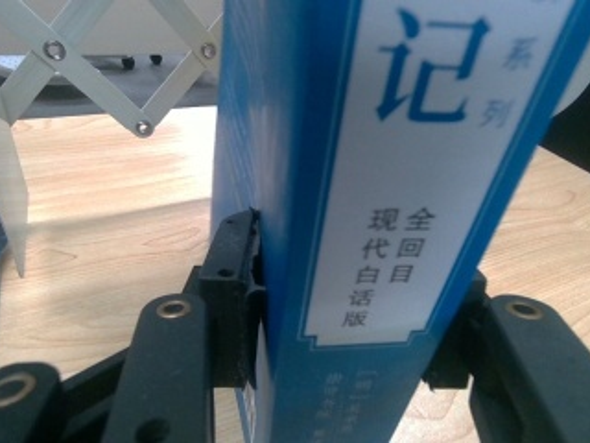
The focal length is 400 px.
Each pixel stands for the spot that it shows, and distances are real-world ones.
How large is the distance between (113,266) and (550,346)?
0.215m

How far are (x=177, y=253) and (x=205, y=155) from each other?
11.9 centimetres

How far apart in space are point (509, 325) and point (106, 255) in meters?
0.218

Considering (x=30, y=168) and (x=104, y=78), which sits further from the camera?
(x=30, y=168)

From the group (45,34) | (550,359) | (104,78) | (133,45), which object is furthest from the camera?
(133,45)

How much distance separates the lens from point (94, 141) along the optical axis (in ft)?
1.060

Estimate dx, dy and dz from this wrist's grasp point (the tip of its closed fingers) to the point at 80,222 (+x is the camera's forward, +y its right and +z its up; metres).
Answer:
(0.133, -0.142, 0.006)

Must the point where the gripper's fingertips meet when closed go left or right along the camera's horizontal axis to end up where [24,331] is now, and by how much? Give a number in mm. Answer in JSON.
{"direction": "left", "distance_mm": 134}

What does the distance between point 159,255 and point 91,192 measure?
0.080 meters

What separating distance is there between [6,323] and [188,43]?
0.175 m

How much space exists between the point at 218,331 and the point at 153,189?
23.3 centimetres

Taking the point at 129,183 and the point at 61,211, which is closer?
the point at 61,211

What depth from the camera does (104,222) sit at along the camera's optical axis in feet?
0.820

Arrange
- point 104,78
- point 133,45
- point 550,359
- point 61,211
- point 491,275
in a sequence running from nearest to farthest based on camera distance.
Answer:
point 550,359
point 104,78
point 61,211
point 491,275
point 133,45

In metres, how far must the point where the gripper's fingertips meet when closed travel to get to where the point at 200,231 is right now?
0.162

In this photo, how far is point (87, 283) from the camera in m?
0.211

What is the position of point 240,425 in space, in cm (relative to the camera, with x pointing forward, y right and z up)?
(16.6, -2.3, -8.6)

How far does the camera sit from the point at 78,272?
21.6 cm

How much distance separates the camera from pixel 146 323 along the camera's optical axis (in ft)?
0.213

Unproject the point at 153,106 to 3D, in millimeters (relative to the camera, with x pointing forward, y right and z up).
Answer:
(241, -87, 71)

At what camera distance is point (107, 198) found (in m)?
0.269

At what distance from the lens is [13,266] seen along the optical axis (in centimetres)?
21.1

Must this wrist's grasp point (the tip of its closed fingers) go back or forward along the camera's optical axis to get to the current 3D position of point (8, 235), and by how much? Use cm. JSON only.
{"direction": "forward", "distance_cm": 7.4}

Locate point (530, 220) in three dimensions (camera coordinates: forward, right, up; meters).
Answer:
(0.340, 0.196, 0.001)

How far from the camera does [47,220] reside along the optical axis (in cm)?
24.3

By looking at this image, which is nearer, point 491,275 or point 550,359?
point 550,359

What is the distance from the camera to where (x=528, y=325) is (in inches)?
2.65
